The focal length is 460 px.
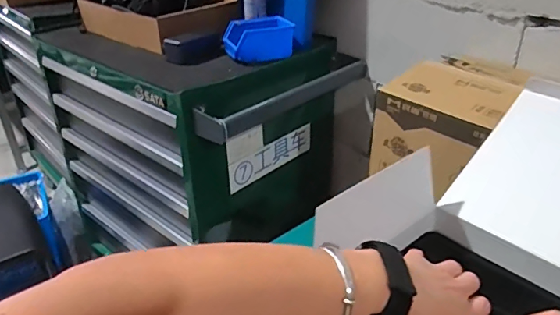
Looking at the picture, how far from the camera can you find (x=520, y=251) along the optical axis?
508 mm

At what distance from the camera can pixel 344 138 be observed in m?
1.23

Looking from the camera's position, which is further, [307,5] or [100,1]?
[100,1]

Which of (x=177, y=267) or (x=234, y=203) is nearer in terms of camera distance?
(x=177, y=267)

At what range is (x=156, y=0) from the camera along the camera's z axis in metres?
1.14

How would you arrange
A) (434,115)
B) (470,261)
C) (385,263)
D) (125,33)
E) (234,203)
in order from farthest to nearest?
1. (125,33)
2. (234,203)
3. (434,115)
4. (470,261)
5. (385,263)

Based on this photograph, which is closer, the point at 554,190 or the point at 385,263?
the point at 385,263

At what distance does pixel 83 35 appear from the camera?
3.936 ft

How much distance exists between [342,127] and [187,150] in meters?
0.47

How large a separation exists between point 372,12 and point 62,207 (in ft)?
4.03

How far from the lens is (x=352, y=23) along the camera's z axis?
1.07 metres

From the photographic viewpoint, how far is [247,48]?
0.97 metres

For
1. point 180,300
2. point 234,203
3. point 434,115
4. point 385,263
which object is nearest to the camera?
point 180,300

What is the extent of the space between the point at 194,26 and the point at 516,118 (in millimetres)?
726

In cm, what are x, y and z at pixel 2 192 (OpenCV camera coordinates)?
(-82.4, 10.6, 138.0)

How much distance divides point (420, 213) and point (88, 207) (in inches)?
47.31

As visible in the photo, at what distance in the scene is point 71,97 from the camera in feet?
4.15

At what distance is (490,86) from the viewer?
715 millimetres

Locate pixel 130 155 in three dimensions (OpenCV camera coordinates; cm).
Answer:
(-45.3, -0.6, 140.3)

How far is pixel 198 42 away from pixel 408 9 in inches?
18.11

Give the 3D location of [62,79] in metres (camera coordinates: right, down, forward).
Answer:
(-0.578, -0.208, 1.231)

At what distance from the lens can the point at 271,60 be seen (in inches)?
38.12

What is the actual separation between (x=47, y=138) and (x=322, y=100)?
1.44m
